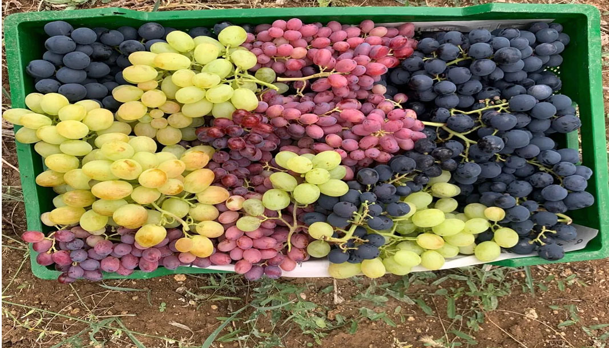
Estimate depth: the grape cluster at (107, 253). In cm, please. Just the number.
48.2

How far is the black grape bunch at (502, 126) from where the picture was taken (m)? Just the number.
0.485

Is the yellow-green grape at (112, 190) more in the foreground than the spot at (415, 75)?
Yes.

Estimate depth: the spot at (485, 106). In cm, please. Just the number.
50.1

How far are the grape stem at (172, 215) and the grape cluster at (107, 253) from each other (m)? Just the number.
0.069

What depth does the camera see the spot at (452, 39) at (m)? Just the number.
0.507

